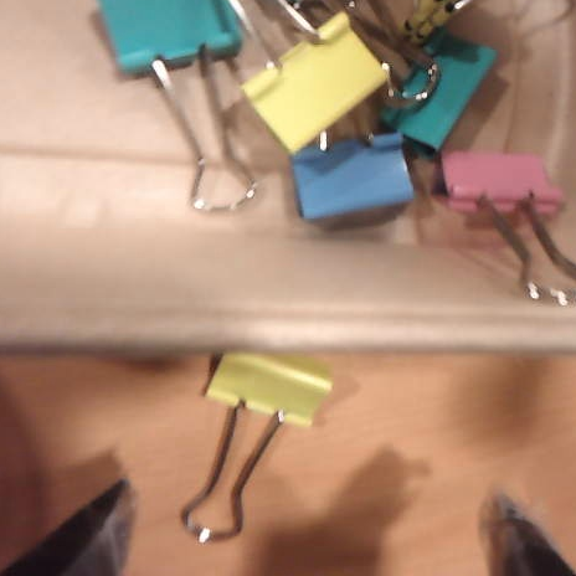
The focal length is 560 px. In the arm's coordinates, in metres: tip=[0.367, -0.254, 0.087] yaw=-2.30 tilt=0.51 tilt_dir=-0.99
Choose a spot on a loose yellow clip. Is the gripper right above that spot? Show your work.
Loose yellow clip: pixel (266, 387)
Where the gripper would land: (300, 431)
Error right in the image ≈ -0.009 m
Error up in the image ≈ 0.011 m
Image right, in the arm's axes = (cos(yaw), sin(yaw)) = (cos(-2.30), sin(-2.30)) = (-0.666, -0.746)
Image up, in the arm's axes = (-sin(yaw), cos(yaw)) = (0.746, -0.666)
Move = error right · image right + error up · image up = -0.009 · (-0.666, -0.746) + 0.011 · (0.746, -0.666) = (0.014, -0.001) m
New position = tip + move = (0.367, -0.254) + (0.014, -0.001) = (0.381, -0.255) m
Length of the move = √(0.014² + (-0.001)²) = 0.014 m
Lined up (within 0.02 m)? 0.014 < 0.02, so yes
